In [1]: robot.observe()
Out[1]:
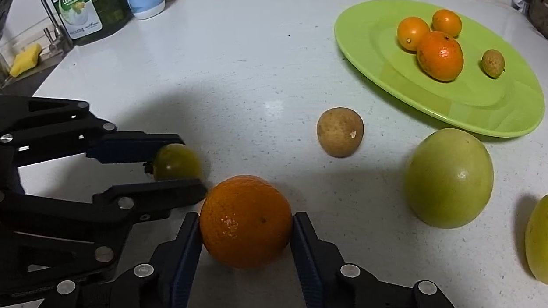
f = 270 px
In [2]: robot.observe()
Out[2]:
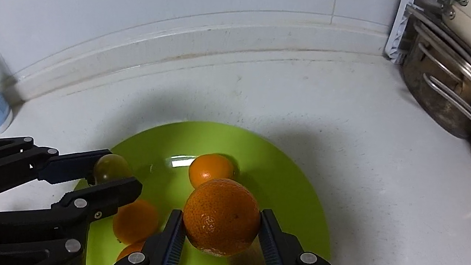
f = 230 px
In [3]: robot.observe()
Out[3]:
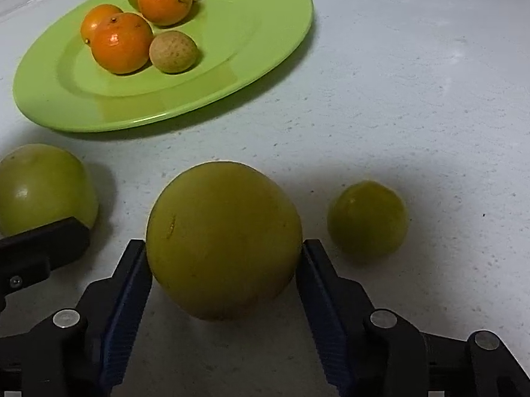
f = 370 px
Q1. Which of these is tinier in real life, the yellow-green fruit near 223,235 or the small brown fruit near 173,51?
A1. small brown fruit

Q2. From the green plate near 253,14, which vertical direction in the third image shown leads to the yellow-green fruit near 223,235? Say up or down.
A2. down

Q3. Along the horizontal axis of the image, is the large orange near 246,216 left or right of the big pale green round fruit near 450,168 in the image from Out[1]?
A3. left

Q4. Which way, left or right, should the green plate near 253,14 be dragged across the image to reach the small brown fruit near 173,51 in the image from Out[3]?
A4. left

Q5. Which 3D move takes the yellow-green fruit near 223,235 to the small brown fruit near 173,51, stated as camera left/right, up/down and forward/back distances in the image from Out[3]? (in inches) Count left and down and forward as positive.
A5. +1.1, -3.1, +4.4

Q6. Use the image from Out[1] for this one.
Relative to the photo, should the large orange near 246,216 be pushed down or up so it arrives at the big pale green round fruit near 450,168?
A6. up

